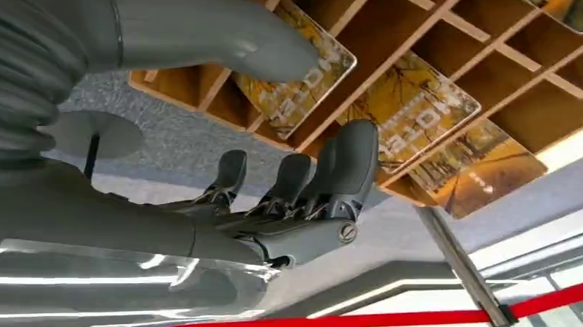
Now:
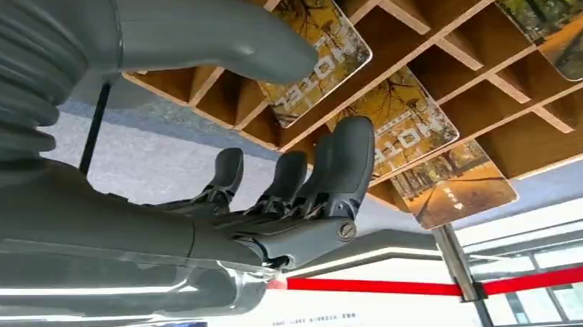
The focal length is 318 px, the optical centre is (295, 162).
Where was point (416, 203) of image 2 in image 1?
[442, 194]
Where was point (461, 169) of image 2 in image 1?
[482, 151]
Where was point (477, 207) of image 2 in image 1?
[509, 186]
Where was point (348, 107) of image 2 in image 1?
[357, 100]
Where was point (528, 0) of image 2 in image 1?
out of view
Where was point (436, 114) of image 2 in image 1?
[451, 90]
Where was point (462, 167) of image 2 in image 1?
[483, 148]
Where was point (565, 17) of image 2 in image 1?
out of view
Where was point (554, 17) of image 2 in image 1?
out of view
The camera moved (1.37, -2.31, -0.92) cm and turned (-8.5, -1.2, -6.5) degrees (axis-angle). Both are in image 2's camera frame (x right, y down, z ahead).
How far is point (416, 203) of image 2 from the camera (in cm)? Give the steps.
Match in image 1: (442, 194)
Lens distortion: small
Corrected for the turn = (442, 194) rotated by (8.5, 1.2, 6.5) degrees = (447, 164)
Disparity in y = 164 − 203 = -39 px
Pixels from centre = 164 − 162 = 2 px
Depth = (focal length × move down − pixels from centre × move ahead) ÷ disparity = (318 × (-2.31) − 2 × (-0.92)) ÷ (-39) = (-734.58 − (-1.84)) ÷ (-39) = -732.74 ÷ (-39) = 18.8 cm
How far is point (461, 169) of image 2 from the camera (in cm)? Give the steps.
Match in image 1: (482, 151)
Lens distortion: small
Corrected for the turn = (482, 151) rotated by (8.5, 1.2, 6.5) degrees = (496, 125)
Disparity in y = 125 − 169 = -44 px
Pixels from centre = 125 − 162 = -37 px
Depth = (focal length × move down − pixels from centre × move ahead) ÷ disparity = (318 × (-2.31) − (-37) × (-0.92)) ÷ (-44) = (-734.58 − 34.04) ÷ (-44) = -768.62 ÷ (-44) = 17.5 cm
